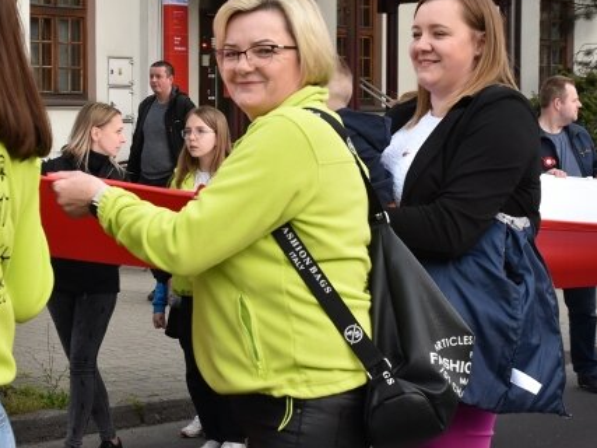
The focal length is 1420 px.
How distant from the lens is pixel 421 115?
420cm

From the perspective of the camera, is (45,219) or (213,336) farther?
(45,219)

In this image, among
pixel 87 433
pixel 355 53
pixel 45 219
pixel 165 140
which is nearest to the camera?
pixel 45 219

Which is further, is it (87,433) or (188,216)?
(87,433)

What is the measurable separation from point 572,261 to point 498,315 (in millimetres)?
2861

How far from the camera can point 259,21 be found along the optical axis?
10.7 feet

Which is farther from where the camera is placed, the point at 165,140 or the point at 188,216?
the point at 165,140

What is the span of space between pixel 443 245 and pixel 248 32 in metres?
0.85

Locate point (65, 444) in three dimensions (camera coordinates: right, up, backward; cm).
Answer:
(-118, -111, -714)

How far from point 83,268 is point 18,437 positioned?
1.50 m

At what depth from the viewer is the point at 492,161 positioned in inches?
150

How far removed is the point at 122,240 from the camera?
3.19m

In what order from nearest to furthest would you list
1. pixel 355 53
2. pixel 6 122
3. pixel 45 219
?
pixel 6 122 < pixel 45 219 < pixel 355 53

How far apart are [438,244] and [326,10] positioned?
59.4 ft

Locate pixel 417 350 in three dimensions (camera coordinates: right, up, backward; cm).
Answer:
(27, -28, -322)

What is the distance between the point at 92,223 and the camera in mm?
5468

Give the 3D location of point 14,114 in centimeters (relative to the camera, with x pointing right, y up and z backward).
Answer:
(-55, 21, -276)

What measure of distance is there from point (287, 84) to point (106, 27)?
16.9 m

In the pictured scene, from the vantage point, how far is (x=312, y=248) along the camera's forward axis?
123 inches

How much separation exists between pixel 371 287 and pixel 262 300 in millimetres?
271

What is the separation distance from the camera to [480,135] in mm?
3832

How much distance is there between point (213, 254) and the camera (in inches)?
121

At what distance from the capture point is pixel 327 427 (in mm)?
3148
